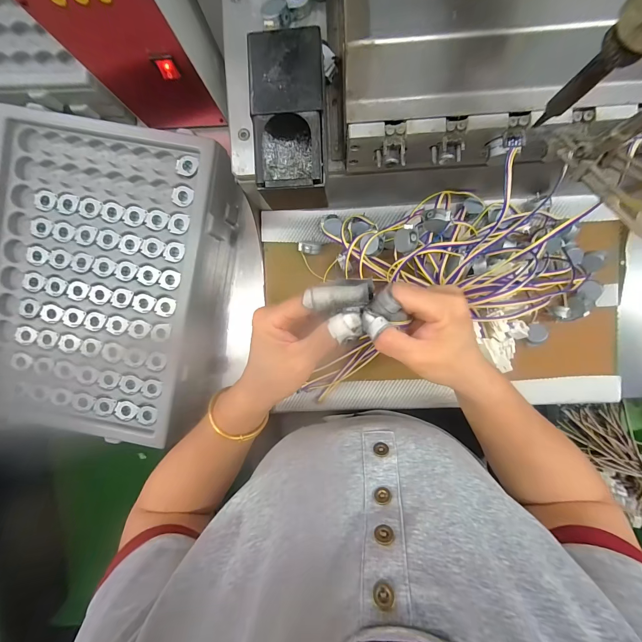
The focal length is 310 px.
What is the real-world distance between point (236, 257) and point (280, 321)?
31.9 centimetres

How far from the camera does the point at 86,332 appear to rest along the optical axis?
1.331ft

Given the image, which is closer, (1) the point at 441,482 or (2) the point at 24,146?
(1) the point at 441,482

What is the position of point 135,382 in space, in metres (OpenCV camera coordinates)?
(-0.243, 0.080, 0.404)

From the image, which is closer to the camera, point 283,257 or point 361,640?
point 361,640

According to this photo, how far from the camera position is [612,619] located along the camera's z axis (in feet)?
0.520

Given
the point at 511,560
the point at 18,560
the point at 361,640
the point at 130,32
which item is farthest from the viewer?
the point at 18,560

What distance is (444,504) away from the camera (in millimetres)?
204

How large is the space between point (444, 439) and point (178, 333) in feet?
1.072

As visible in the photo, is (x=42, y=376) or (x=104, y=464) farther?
(x=104, y=464)

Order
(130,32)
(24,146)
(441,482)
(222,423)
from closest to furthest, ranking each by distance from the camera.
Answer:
(441,482)
(222,423)
(130,32)
(24,146)

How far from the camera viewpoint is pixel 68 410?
0.401 metres

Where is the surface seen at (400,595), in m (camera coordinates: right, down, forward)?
(0.043, 0.148, 0.166)

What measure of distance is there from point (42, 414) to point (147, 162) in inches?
14.25

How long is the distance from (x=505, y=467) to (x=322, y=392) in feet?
0.715

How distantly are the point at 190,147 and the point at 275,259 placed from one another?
0.169 metres

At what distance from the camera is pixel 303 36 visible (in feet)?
0.732

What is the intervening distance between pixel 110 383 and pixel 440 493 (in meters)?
0.408

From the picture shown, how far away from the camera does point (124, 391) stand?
404mm

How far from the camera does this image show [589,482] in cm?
27.2

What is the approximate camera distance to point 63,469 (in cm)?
77.6

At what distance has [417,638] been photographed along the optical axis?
0.474 ft

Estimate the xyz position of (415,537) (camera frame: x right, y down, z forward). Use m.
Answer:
(0.058, 0.133, 0.189)
